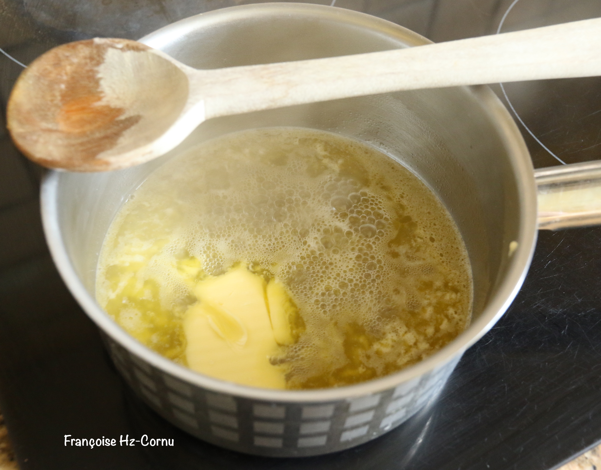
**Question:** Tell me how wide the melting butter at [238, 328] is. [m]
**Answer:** Approximately 0.038m

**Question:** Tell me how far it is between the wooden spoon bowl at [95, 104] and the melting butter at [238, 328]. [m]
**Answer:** Approximately 0.092m

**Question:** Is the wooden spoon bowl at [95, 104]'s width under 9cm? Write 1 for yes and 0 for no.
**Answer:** 1

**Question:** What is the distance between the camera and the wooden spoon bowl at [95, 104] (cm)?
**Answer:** Approximately 26.8cm

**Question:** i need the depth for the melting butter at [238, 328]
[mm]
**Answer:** Approximately 293mm

